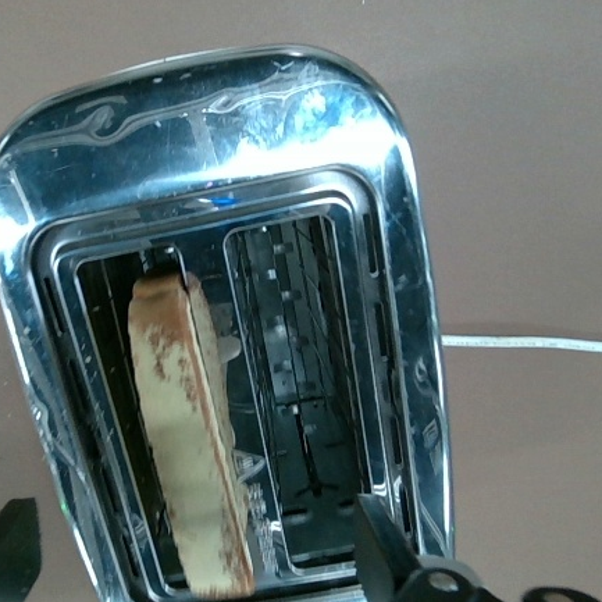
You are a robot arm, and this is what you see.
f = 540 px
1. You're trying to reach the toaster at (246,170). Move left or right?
Right.
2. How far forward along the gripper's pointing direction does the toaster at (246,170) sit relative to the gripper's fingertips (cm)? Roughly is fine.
Roughly 2 cm.
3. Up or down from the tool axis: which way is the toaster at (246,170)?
Up.
